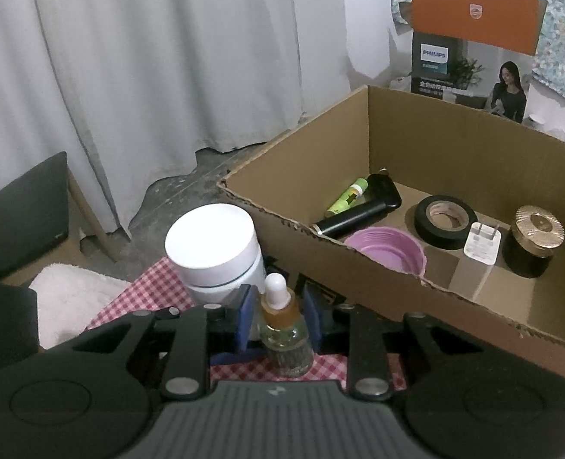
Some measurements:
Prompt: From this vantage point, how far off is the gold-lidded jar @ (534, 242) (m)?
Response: roughly 0.223 m

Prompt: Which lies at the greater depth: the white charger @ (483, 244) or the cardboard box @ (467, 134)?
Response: the cardboard box

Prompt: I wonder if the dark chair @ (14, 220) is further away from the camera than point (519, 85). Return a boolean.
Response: false

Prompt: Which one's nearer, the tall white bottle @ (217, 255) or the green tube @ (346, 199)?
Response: the tall white bottle

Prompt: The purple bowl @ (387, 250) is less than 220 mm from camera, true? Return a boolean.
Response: false

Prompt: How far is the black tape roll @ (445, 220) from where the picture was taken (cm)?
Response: roughly 30.4 cm

